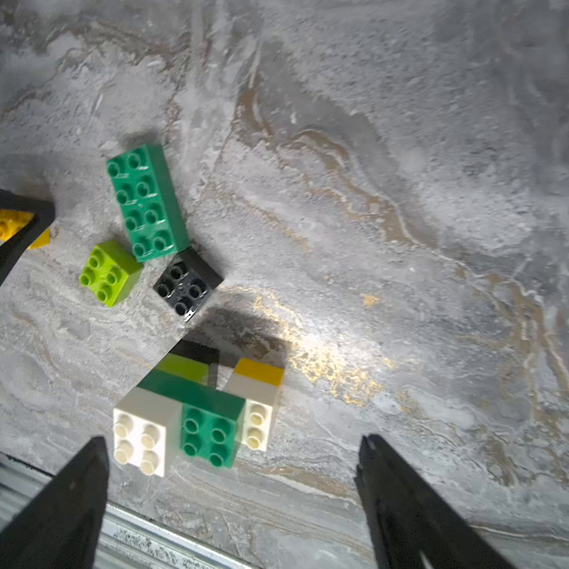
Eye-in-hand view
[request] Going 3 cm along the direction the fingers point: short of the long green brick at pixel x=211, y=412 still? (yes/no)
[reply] Yes.
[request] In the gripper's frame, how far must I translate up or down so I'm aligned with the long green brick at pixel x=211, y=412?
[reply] Down by 6.0 cm.
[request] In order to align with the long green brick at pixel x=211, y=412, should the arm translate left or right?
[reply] Left.
